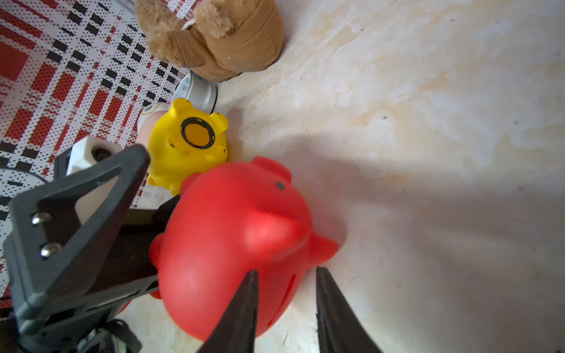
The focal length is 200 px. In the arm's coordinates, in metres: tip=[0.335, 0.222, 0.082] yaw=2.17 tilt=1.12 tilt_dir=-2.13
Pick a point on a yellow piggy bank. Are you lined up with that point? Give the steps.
Yellow piggy bank: pixel (187, 148)
Going straight down, the gripper lands at: (348, 288)
Gap right in the image ≈ -0.155 m
Gap up in the image ≈ 0.142 m
Image right, in the arm's axes = (cos(yaw), sin(yaw)) = (cos(2.17), sin(2.17)) = (-0.564, 0.826)
Image up, in the arm's axes = (-sin(yaw), cos(yaw)) = (-0.826, -0.564)
Move = gap right · image right + gap up · image up = -0.155 · (-0.564, 0.826) + 0.142 · (-0.826, -0.564) = (-0.030, -0.208) m
Goal = tip + move = (0.335, 0.222) + (-0.030, -0.208) = (0.305, 0.014) m
Distance to move = √((-0.030)² + (-0.208)²) = 0.210 m
Lined up (within 0.02 m)? 0.210 ≥ 0.02, so no
